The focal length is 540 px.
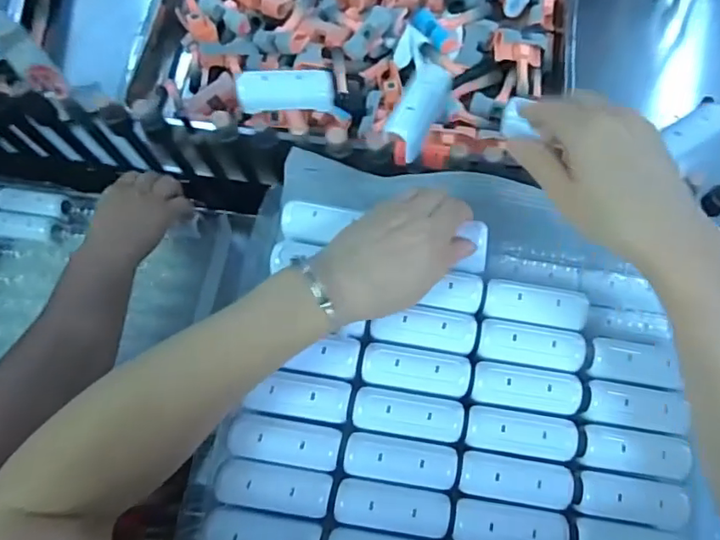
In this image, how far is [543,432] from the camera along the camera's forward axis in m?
0.346

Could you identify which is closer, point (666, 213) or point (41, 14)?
point (666, 213)

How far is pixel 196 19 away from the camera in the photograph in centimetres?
80.6

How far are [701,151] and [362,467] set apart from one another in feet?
3.980

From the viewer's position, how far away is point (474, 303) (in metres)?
0.387

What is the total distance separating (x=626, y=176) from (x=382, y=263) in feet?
0.490

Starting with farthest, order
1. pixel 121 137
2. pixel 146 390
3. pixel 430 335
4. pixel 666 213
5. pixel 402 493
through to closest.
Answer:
pixel 121 137
pixel 430 335
pixel 402 493
pixel 146 390
pixel 666 213

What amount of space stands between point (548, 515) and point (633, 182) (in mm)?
218

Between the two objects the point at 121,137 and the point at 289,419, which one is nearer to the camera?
the point at 289,419

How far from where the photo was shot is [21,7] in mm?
819

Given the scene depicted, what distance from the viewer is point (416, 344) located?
383 millimetres

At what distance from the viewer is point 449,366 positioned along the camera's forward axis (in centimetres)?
36.9

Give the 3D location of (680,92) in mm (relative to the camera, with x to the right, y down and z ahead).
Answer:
(689, -380, 1104)

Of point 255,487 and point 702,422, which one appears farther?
point 255,487

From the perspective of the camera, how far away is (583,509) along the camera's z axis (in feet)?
1.090

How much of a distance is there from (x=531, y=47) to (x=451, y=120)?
0.150 metres

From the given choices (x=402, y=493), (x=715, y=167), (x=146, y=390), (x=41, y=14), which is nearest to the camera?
(x=146, y=390)

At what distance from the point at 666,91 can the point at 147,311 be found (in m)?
1.100

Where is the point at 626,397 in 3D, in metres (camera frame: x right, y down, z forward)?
(0.186, 0.089, 0.349)

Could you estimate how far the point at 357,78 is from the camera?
76.3cm

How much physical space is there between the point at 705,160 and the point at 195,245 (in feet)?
3.725

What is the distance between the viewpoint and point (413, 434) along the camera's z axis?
1.180 feet

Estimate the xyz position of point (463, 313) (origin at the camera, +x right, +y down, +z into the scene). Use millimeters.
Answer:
(76, 33, 386)
